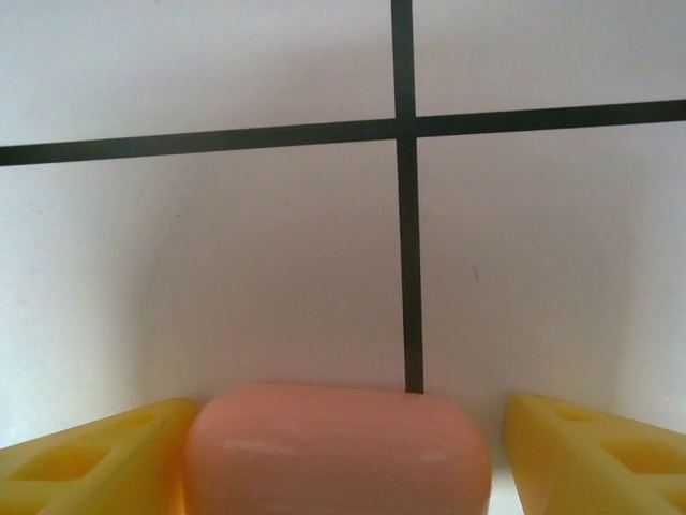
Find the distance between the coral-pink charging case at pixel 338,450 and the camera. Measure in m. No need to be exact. 0.08 metres
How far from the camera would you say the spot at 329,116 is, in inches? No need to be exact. 3 inches
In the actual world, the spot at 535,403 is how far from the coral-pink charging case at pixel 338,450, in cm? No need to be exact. 4 centimetres
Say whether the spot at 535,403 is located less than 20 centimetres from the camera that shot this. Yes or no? yes
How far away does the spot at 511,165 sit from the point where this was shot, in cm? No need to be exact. 8 centimetres
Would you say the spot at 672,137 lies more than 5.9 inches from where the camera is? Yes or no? no
